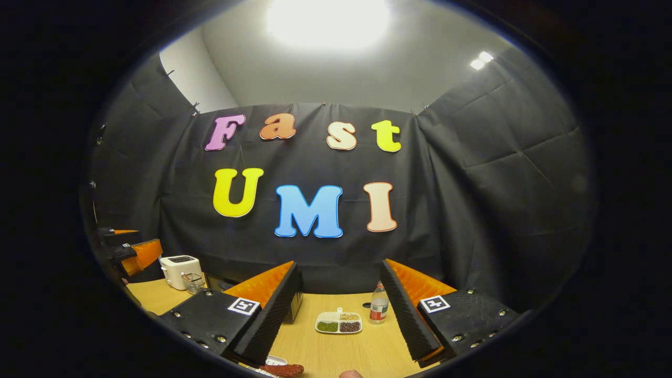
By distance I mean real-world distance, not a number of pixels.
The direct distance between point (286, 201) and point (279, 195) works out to 5.1 cm.
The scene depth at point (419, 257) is 73.7 cm.
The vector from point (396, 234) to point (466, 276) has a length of 46.8 cm.
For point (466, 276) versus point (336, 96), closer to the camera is point (466, 276).
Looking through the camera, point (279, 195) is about 83.2 cm away.
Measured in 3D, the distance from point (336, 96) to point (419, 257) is 252.2 cm.
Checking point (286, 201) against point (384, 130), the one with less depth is point (286, 201).
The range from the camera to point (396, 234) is 80.1 cm.
